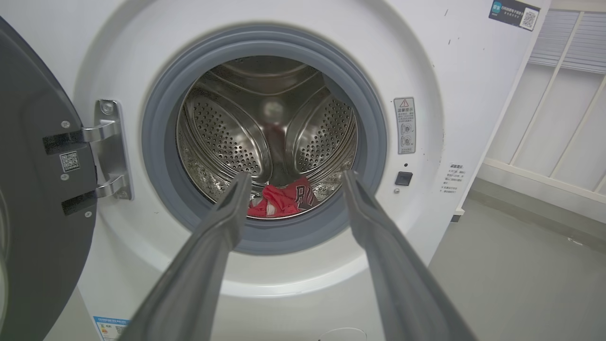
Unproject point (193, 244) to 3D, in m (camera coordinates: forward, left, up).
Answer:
(0.072, 0.034, -0.025)

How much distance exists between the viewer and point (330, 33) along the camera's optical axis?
272mm

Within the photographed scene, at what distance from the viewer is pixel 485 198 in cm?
144.2

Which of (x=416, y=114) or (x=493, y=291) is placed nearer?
(x=416, y=114)

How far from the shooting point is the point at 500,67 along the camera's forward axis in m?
0.282

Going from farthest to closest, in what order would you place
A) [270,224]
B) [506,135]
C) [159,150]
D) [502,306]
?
[506,135] → [502,306] → [270,224] → [159,150]

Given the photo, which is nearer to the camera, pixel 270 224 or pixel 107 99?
pixel 107 99

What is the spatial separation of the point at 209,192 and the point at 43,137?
26.8cm

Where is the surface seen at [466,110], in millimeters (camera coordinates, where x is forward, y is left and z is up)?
(302, -217, 72)

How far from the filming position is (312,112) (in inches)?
27.31

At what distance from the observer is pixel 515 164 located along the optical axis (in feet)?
5.130

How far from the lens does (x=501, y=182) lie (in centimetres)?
161.6

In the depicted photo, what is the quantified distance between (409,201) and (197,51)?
0.367 meters

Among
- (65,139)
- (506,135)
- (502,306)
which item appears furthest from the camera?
(506,135)

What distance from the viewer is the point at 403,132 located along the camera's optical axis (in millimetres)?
329

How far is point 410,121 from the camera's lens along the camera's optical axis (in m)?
0.323

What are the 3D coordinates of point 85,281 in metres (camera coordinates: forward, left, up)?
(0.375, 0.365, -0.198)

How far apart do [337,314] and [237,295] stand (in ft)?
0.657

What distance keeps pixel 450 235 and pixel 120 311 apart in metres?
1.208

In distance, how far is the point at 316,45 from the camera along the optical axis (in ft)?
0.901

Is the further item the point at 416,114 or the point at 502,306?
the point at 502,306

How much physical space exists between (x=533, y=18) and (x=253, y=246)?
1.635 ft

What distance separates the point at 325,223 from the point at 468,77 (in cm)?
29.0
